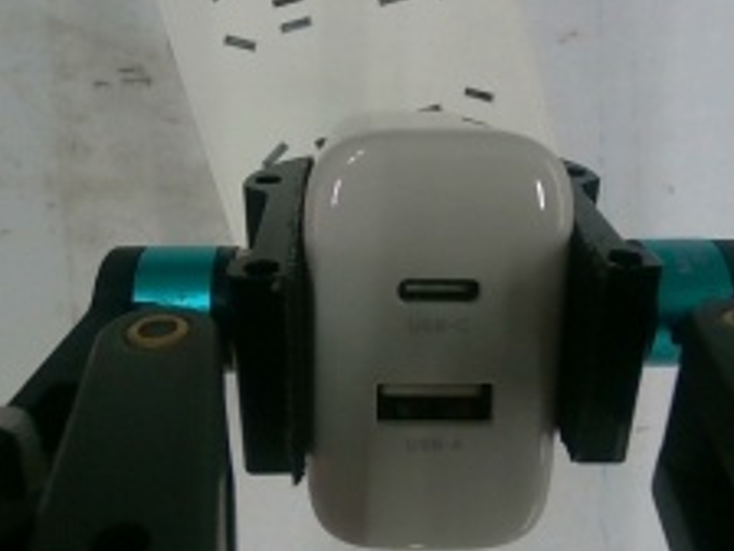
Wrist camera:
How far is the white charger located at (437,339) from me, looking through this camera? I need it in metres. Tell me briefly.
=> Around 0.095m.
Who's closer to the camera, the point at (362,218) or the point at (303,149)? Tell me briefly.
=> the point at (362,218)
Estimate how far from the lens the point at (670,227) is. I need it in metres. Tell me briefly.
=> Roughly 0.222m.
Who's farther from the camera here, the point at (352,444) or the point at (21,122)? Tell me briefly.
=> Probably the point at (21,122).
